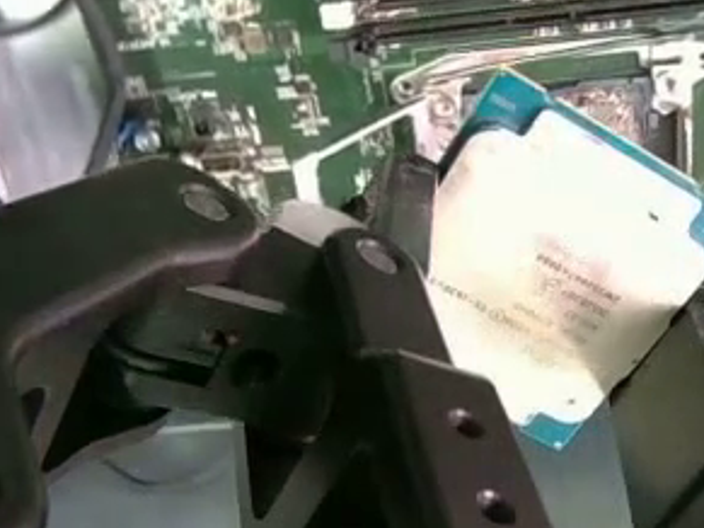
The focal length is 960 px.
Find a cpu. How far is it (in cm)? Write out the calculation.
Pixel: (567, 265)
Endpoints: (433, 197), (659, 337)
Apparent size = sqrt((659 - 433)^2 + (337 - 197)^2) = 266 px
True size: about 4.4 cm
Depth = focal length * true size / apparent size = 960 * 4.4 / 266 = 15.9 cm
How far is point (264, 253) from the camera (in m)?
0.115
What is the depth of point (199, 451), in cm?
35.9
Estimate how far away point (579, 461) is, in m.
0.332
